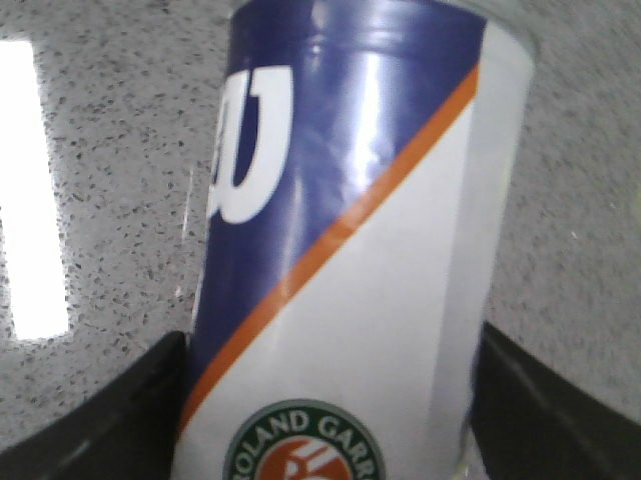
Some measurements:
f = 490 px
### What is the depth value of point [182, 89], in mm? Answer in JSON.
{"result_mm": 216}

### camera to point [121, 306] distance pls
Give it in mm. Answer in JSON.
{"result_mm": 202}

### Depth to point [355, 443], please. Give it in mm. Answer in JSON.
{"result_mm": 83}

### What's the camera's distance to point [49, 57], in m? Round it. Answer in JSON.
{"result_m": 0.20}

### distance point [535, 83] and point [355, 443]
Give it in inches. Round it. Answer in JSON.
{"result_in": 10}

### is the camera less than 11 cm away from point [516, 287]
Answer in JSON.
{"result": false}

